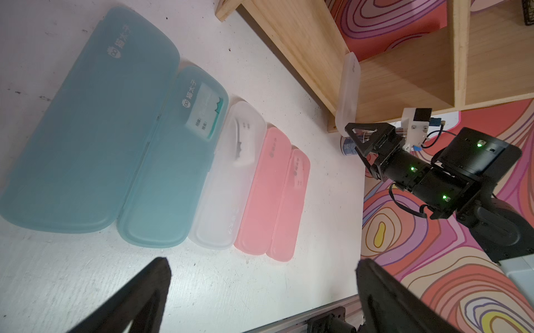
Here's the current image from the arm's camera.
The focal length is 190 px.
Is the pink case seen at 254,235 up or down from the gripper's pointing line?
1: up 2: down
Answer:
2
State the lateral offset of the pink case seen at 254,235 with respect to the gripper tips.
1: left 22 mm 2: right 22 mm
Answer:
1
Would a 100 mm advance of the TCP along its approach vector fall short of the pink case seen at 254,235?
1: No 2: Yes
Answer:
2
